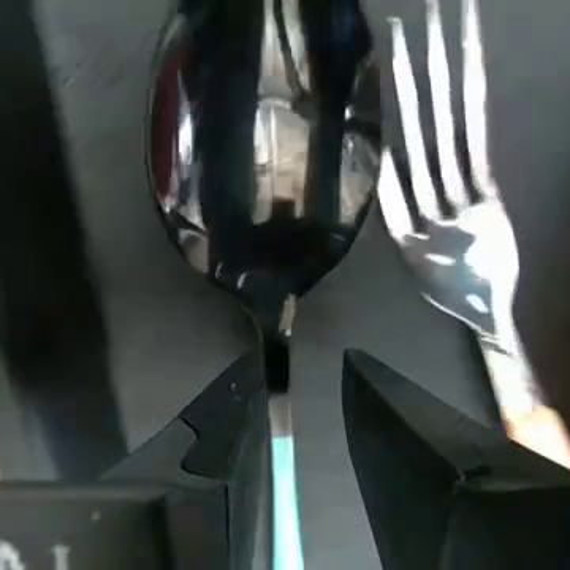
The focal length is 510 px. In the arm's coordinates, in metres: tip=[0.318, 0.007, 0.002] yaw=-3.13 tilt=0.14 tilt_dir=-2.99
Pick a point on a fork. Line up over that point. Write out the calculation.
Fork: pixel (455, 239)
Where the gripper would land: (295, 360)
Offset right in the picture ~ 0.035 m
Offset up in the picture ~ 0.028 m
Picture right, in the arm's axes = (cos(yaw), sin(yaw)) = (cos(-3.13), sin(-3.13)) = (-1.000, -0.012)
Picture up, in the arm's axes = (-sin(yaw), cos(yaw)) = (0.012, -1.000)
Move = offset right * picture right + offset up * picture up = 0.035 * (-1.000, -0.012) + 0.028 * (0.012, -1.000) = (-0.035, -0.028) m
Goal = tip + move = (0.318, 0.007) + (-0.035, -0.028) = (0.283, -0.021) m
Distance to move = sqrt((-0.035)**2 + (-0.028)**2) = 0.045 m
Already lined up (within 0.02 m)? 0.045 >= 0.02, so no
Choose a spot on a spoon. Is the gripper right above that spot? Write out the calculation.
Spoon: pixel (265, 89)
Where the gripper would land: (295, 360)
Offset right in the picture ~ -0.009 m
Offset up in the picture ~ 0.057 m
Picture right, in the arm's axes = (cos(yaw), sin(yaw)) = (cos(-3.13), sin(-3.13)) = (-1.000, -0.012)
Picture up, in the arm's axes = (-sin(yaw), cos(yaw)) = (0.012, -1.000)
Move = offset right * picture right + offset up * picture up = -0.009 * (-1.000, -0.012) + 0.057 * (0.012, -1.000) = (0.010, -0.057) m
Goal = tip + move = (0.318, 0.007) + (0.010, -0.057) = (0.328, -0.050) m
Distance to move = sqrt(0.010**2 + (-0.057)**2) = 0.058 m
Lined up (within 0.02 m)? 0.058 >= 0.02, so no
